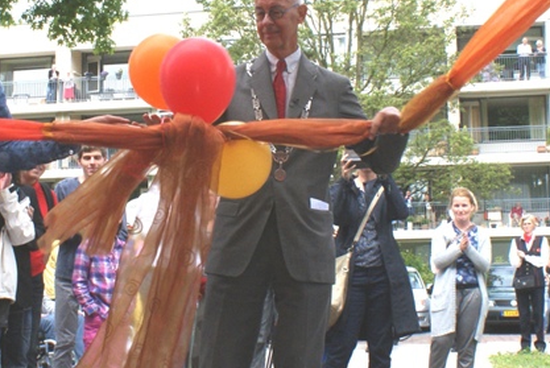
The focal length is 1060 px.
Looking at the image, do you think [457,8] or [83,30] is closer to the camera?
[83,30]

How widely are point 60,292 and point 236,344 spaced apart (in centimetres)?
330

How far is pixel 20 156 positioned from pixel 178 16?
2170cm

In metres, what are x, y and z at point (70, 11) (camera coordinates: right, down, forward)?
(-2.16, -1.82, 11.07)

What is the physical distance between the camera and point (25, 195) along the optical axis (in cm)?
653

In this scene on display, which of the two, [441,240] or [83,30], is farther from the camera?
[83,30]

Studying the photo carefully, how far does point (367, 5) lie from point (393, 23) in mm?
718

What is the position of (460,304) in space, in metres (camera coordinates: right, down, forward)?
(1.50, 0.97, 8.82)

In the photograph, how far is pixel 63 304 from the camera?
6.92 m

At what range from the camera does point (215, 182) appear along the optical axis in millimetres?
3731

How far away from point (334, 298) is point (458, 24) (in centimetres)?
1817

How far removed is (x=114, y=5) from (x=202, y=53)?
800 cm

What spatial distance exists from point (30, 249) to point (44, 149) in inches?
108

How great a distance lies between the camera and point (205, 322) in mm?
4025

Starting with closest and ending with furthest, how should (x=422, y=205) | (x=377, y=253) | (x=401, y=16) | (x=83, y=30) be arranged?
(x=377, y=253)
(x=83, y=30)
(x=401, y=16)
(x=422, y=205)

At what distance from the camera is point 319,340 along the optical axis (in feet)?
13.1

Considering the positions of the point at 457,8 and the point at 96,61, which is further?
the point at 96,61

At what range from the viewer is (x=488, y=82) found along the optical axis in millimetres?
36227

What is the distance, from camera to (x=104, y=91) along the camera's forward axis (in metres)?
32.0

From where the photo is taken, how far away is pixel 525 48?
115ft

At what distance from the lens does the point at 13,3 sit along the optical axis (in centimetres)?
1073

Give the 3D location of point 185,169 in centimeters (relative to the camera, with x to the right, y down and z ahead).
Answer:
(-32, -5, 372)

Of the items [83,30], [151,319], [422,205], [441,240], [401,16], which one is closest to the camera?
[151,319]
